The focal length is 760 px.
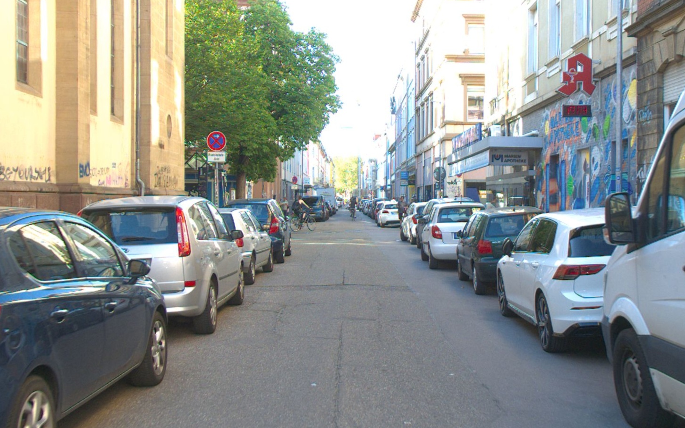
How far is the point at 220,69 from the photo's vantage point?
94.5ft

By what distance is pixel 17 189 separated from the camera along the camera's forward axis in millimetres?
14937

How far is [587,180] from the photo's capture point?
19.3 metres

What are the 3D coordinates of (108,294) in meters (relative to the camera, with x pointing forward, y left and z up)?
(5.10, 1.54, -0.51)

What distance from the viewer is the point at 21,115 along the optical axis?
1546 centimetres

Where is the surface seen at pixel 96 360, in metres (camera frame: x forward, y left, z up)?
(4.96, 1.58, -0.89)

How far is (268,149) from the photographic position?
127ft

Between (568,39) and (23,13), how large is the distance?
13477 millimetres

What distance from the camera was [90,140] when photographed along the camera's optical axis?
18027mm

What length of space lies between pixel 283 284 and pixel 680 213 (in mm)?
9921

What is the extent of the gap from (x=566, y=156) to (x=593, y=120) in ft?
7.96

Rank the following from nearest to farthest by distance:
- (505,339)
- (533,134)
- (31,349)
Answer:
(31,349)
(505,339)
(533,134)

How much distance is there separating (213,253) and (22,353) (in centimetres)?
540

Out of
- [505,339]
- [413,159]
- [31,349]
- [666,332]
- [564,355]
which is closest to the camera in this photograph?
[31,349]

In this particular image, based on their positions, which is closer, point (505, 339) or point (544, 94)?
point (505, 339)

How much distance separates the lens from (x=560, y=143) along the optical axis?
2125 cm

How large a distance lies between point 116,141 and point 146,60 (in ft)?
10.5

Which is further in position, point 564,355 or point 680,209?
point 564,355

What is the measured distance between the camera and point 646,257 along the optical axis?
16.7 feet

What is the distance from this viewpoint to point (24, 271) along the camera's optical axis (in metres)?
4.17

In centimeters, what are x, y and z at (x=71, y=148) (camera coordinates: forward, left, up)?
(1731, 606, 139)

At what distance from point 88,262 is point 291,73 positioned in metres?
38.4

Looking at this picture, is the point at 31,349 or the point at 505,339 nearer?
the point at 31,349
